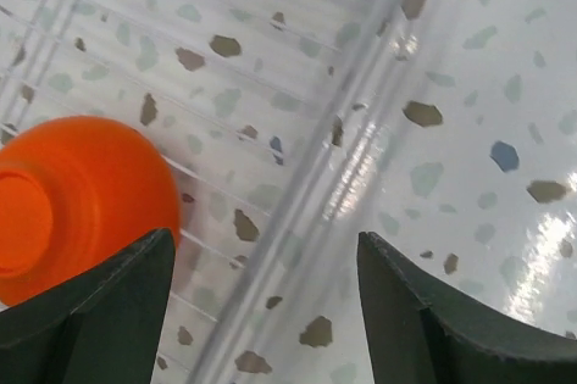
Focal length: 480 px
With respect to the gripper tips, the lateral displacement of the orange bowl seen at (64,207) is 9 cm to the left.
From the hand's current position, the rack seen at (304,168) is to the right.
